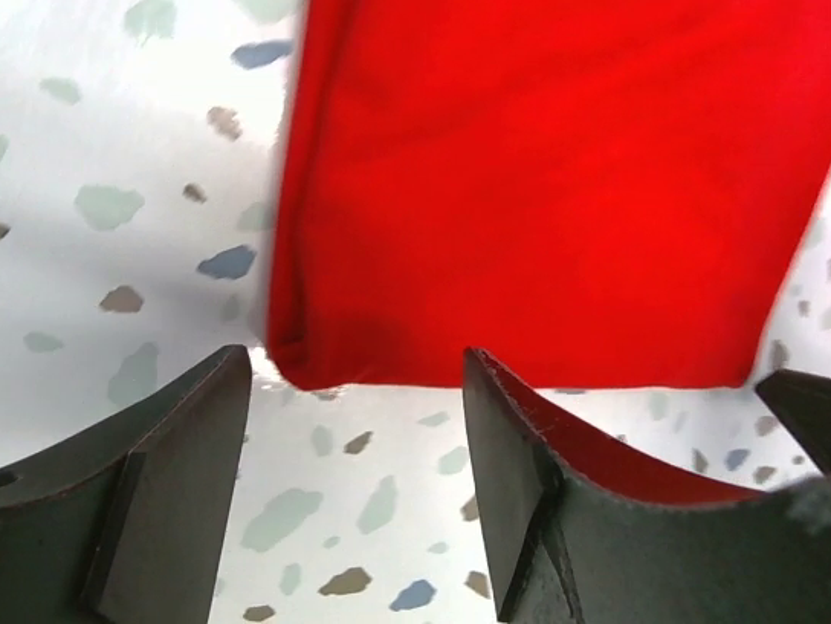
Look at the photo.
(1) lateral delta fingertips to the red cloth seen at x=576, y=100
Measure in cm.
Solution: I'd say 7.1 centimeters to the right.
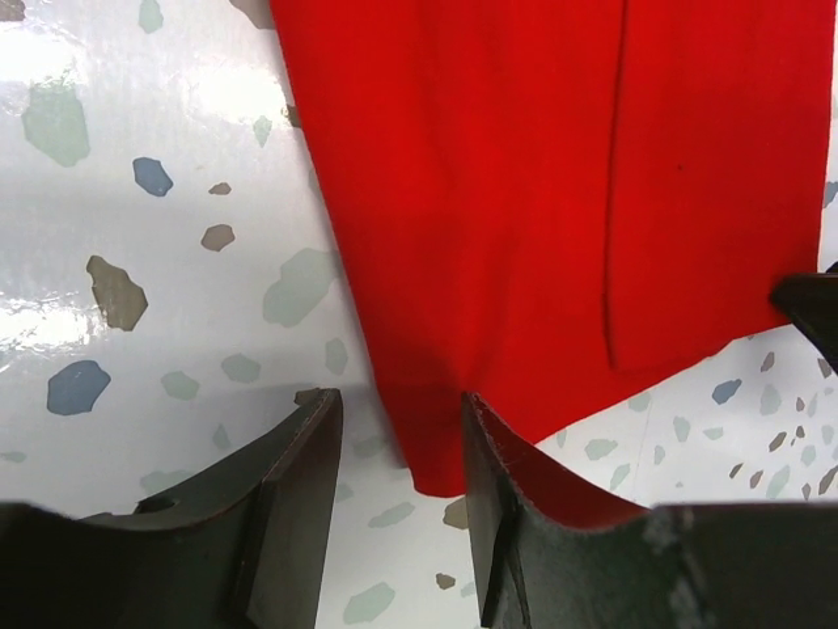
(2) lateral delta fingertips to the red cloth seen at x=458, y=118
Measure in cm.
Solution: I'd say 1.8 centimeters to the right.
